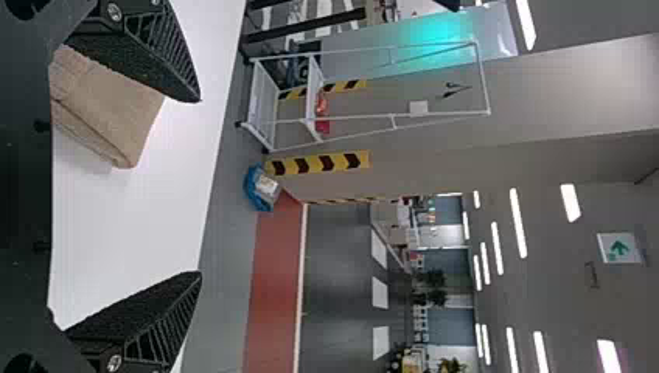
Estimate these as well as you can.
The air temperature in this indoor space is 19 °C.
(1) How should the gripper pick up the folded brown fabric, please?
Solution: It should grip the folded layers together gently and lift slowly so that the fabric stays folded.
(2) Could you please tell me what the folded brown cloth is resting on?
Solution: The folded brown cloth is lying on a white surface.
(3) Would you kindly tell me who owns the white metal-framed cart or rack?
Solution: I'm sorry, but the photo can't show who owns it.
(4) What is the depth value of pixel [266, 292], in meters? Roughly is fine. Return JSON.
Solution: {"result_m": 2.5}
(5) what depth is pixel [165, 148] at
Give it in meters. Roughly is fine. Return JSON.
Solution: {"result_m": 0.5}
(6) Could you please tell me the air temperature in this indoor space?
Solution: It is 19 °C.
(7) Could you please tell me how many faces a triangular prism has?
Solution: Five faces.
